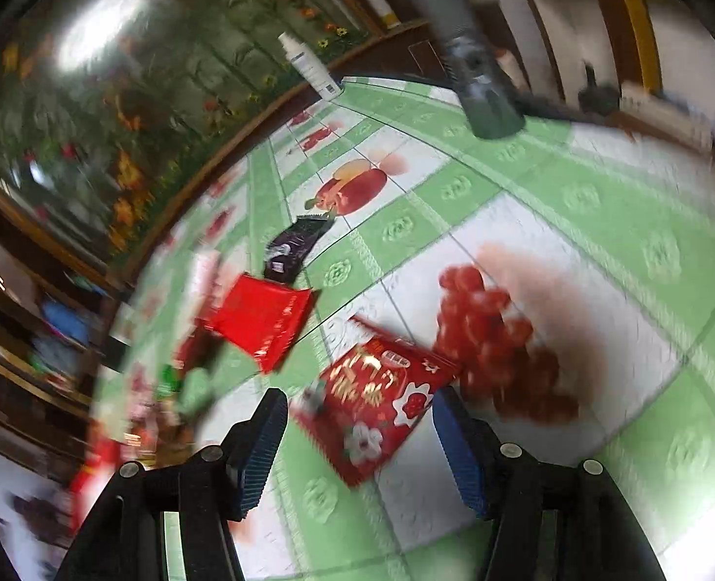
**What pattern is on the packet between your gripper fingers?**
White flowers on red

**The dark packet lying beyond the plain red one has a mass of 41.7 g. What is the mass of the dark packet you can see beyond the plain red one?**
The dark packet has a mass of 41.7 g.

**So how far away from us is the black packet @ [297, 246] in this picture (inches)?**
8.8

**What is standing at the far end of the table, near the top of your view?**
It is a white bottle.

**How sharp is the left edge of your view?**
Blurry

